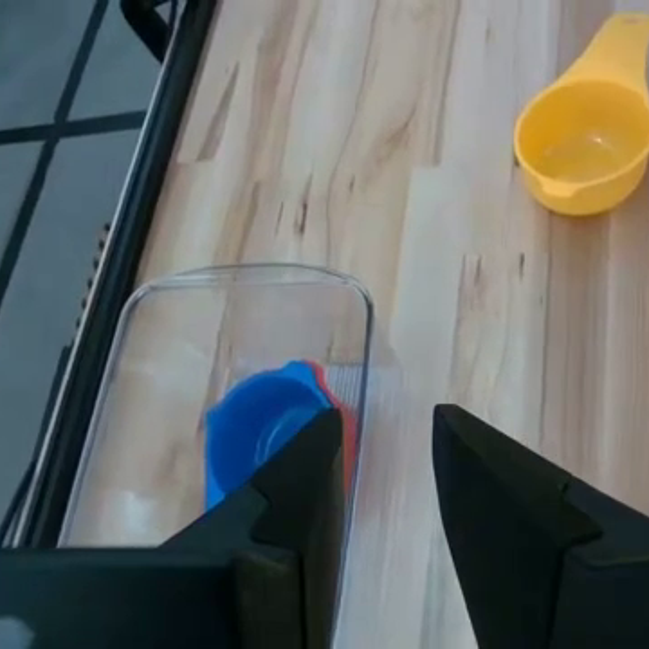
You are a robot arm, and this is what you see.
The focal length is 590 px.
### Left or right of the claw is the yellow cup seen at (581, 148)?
right

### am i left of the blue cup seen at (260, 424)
no

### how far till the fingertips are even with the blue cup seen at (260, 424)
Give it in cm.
Estimated 21.9 centimeters.

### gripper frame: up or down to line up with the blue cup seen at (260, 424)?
Move the gripper down.

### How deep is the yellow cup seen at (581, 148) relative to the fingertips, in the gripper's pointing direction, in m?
0.294 meters from the fingertips.

